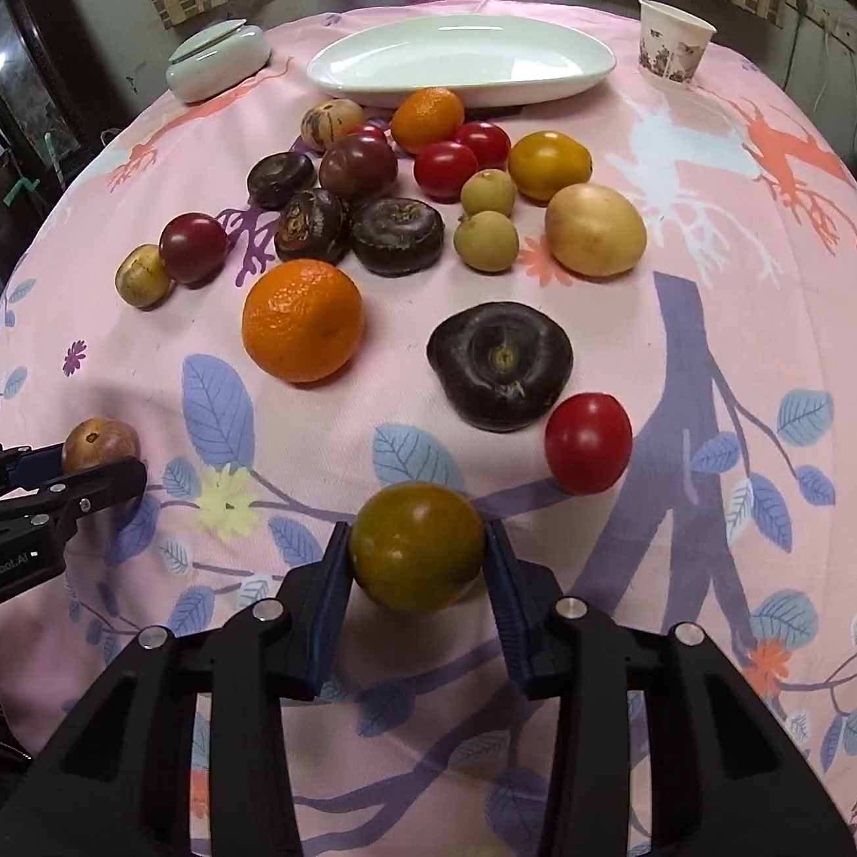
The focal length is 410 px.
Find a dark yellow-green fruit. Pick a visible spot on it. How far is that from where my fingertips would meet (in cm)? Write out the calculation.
Where the fingertips would meet: at (425, 543), depth ≈ 12.9 cm
Dark yellow-green fruit: at (417, 540), depth ≈ 10.0 cm
Ahead = object depth - fingertip depth = 10.0 - 12.9 = -2.9 cm
Right of the fingertips ≈ -0.2 cm
Down from the fingertips ≈ -0.9 cm
Straight-line distance = √(ahead² + right² + down²) = √((-2.9)² + (-0.2)² + (-0.9)²) = 3.0 cm
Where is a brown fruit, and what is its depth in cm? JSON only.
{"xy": [98, 442], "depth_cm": 14.3}
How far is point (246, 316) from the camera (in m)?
0.131
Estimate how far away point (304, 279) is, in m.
0.130
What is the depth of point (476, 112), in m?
0.211
